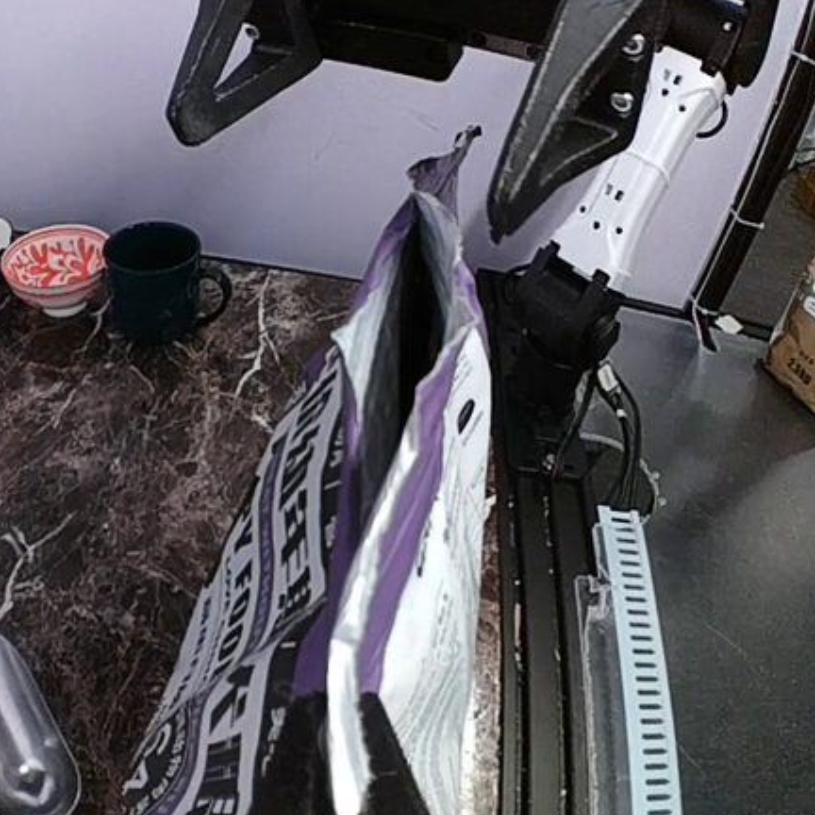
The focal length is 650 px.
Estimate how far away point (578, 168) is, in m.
0.158
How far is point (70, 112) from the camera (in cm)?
68.4
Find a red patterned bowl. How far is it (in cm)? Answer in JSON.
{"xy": [55, 265], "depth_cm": 62.3}
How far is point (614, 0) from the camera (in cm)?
12.1
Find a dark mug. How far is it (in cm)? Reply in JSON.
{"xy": [146, 280], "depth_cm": 52.9}
